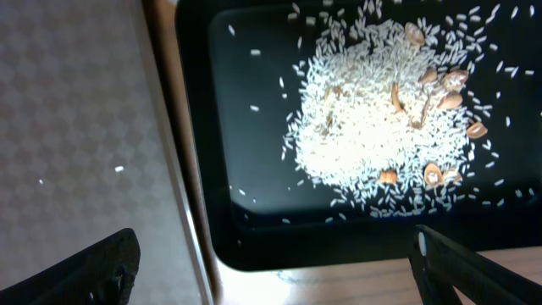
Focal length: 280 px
<question>how far is the black tray at column 230, row 77 off the gripper centerline, left or right (centimeters)?</question>
<answer>Left: 2.8cm</answer>
<question>Is the gripper going to be short of the black tray at column 230, row 77 even after moving 30cm in the direction it points?</question>
<answer>No</answer>
<question>wrist camera: gripper needs up or down to point at the black tray at column 230, row 77?</question>
<answer>Up</answer>
